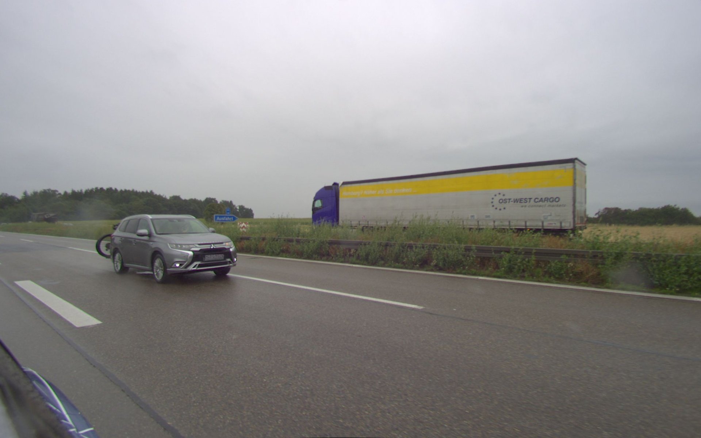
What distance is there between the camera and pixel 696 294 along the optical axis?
6921 millimetres

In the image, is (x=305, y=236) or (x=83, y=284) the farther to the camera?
(x=305, y=236)

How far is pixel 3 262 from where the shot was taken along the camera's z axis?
1439cm

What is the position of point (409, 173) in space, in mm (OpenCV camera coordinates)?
(3563, -2384, 20265)

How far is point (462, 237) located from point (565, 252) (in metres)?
2.71

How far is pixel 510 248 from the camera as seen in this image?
9.44m

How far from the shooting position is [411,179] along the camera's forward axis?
67.7 feet

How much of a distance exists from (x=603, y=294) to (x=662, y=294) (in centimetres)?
93

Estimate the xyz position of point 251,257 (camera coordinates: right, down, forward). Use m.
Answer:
(-4.01, 1.64, 15.57)

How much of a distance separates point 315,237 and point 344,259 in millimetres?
2731

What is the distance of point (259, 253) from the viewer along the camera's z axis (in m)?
16.3

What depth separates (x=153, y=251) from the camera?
395 inches

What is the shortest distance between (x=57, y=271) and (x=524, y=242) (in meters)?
13.6

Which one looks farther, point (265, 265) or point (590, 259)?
point (265, 265)

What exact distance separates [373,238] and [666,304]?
7.40m

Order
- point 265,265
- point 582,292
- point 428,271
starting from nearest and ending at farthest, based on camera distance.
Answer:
point 582,292, point 428,271, point 265,265

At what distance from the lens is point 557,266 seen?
8.59m

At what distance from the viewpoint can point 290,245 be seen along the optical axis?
14.8m

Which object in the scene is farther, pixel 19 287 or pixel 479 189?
pixel 479 189

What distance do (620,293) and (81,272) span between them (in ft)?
46.0

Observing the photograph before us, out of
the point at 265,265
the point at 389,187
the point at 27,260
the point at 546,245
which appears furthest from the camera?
the point at 389,187

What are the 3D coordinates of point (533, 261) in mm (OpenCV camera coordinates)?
(4575, 1041, 8855)

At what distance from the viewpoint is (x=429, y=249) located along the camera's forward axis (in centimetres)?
1092
